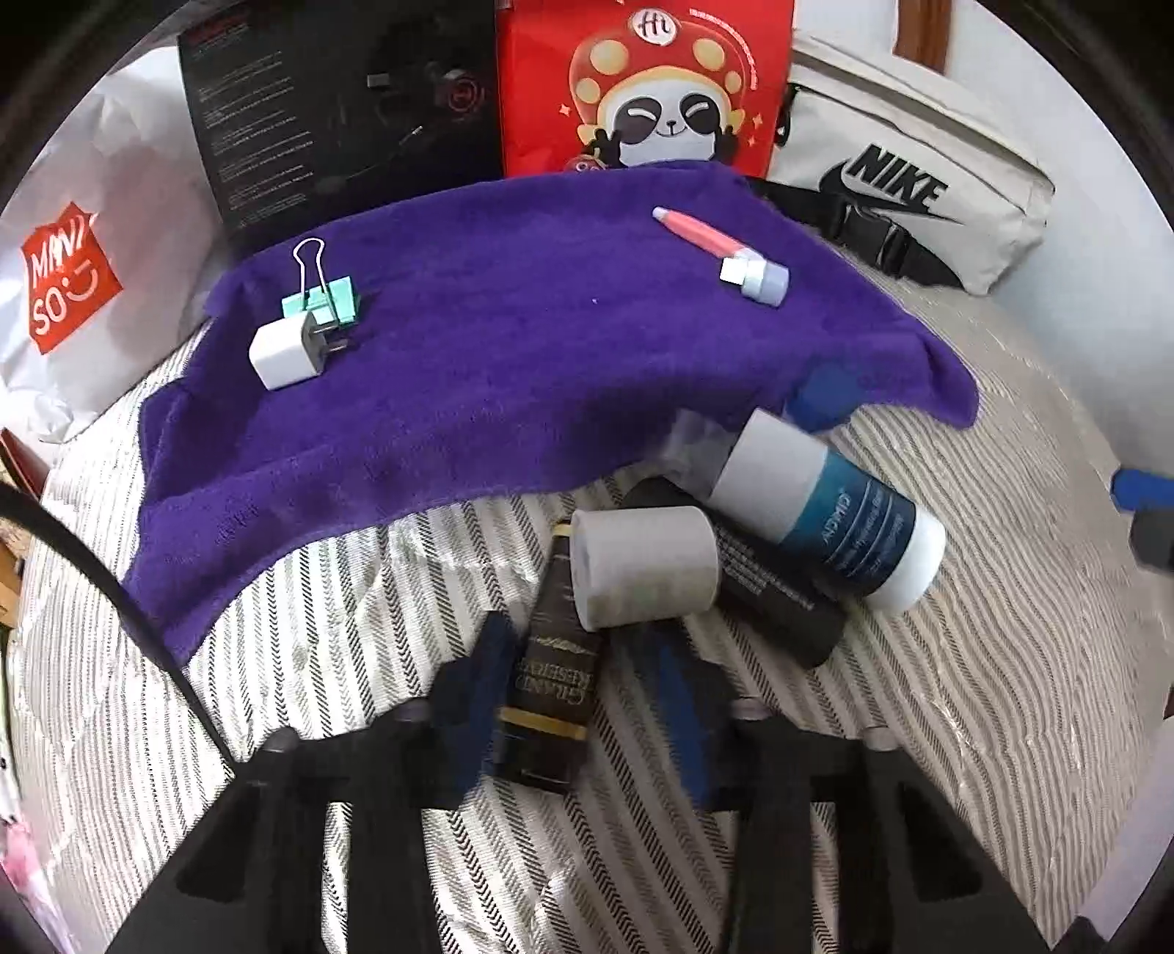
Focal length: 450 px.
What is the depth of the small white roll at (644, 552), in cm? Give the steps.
Real size ≈ 2.7 cm
Edge pixels: (641, 508), (650, 621)
Apparent size = √((650 - 641)² + (621 - 508)²) = 113 px
Depth = focal length · real size / apparent size = 450 · 2.7 / 113 = 10.8 cm
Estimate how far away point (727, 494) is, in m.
0.128
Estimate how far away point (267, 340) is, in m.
0.155
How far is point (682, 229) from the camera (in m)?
0.241
